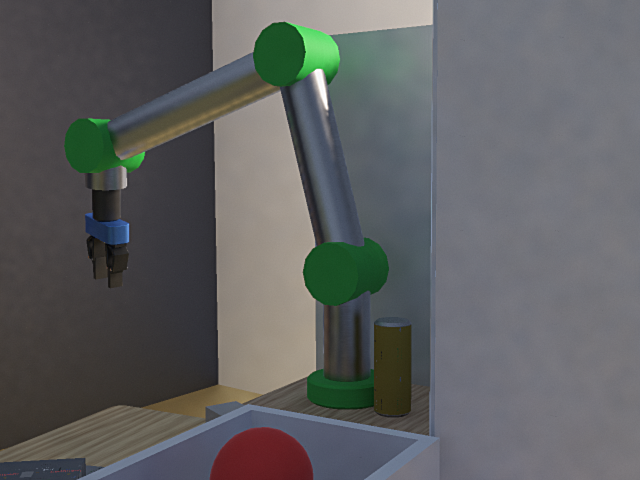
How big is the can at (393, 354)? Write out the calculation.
True span ≈ 13.9 cm
Endpoints: (393, 317), (393, 417)
Span in the image = 417 − 317 = 100 px
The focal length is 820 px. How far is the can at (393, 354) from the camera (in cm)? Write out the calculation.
Distance = focal length × true span ÷ span in the image = 820 × 13.9 ÷ 100 = 114.0 cm
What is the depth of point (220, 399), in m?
4.351
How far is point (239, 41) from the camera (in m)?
4.346
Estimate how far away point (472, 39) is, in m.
0.671
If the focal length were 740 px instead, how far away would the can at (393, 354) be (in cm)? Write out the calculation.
Distance = focal length × true span ÷ span in the image = 740 × 13.9 ÷ 100 = 102.9 cm
